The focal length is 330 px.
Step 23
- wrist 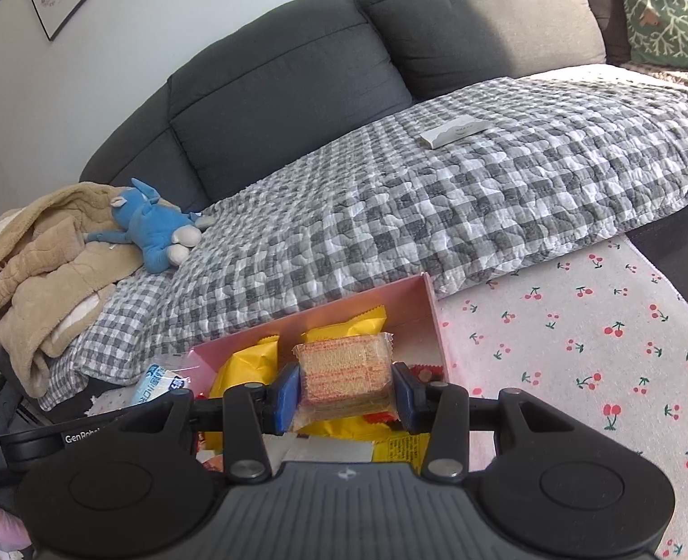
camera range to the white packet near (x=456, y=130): 33.7 cm.
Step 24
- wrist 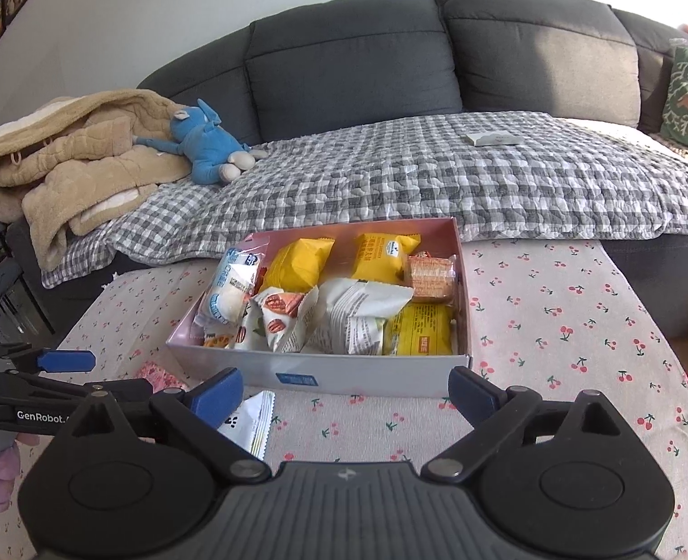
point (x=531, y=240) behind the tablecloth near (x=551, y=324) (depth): 10.6 cm.
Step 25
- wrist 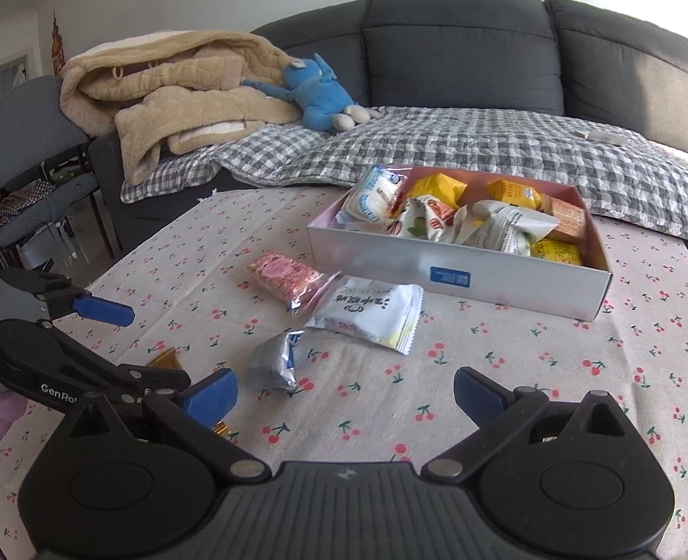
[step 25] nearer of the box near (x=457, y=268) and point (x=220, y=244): The box near (x=457, y=268).
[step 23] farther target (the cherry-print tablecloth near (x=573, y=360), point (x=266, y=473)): The cherry-print tablecloth near (x=573, y=360).
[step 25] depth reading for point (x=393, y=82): 82.5 cm.
